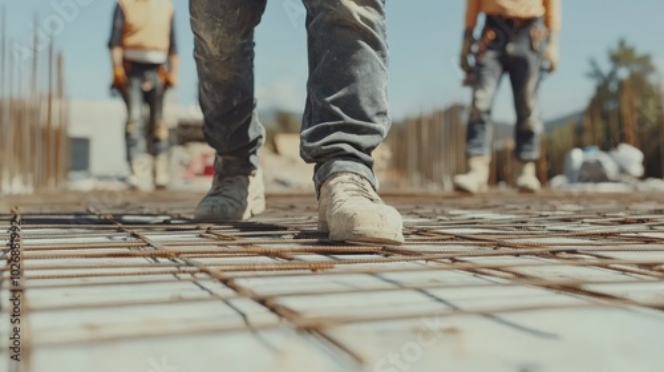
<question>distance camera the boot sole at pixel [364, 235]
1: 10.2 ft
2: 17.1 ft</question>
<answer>1</answer>
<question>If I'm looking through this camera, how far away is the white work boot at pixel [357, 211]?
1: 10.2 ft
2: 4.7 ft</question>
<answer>1</answer>
